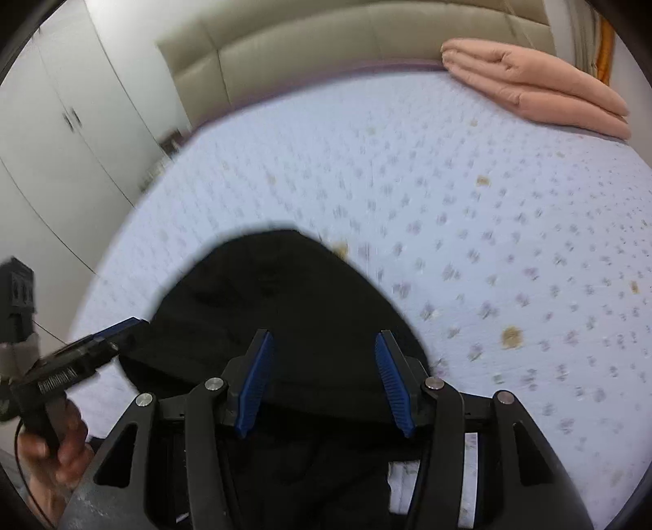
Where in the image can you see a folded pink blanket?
(537, 94)

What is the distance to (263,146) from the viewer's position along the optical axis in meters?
0.500

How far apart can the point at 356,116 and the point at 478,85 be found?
0.379 meters

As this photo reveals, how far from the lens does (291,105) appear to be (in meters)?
0.671

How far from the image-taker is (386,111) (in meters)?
0.468

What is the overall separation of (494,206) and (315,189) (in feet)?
0.785

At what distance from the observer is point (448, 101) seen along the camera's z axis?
45.4 centimetres

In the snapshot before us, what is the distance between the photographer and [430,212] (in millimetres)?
261

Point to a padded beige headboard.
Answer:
[326, 44]

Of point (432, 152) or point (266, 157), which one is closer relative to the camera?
point (432, 152)

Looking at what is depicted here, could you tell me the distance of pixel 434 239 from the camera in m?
0.239

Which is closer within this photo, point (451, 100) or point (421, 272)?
point (421, 272)

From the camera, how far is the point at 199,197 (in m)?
0.442

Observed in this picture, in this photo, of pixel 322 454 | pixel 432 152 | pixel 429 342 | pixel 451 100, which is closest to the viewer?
pixel 322 454

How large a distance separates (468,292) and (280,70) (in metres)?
0.992

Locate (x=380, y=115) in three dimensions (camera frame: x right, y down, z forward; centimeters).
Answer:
(12.3, -34.1, 46.0)

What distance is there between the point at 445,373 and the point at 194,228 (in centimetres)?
40.5

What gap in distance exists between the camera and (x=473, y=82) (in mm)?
449

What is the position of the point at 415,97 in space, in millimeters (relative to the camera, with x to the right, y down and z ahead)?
(236, -449, 499)
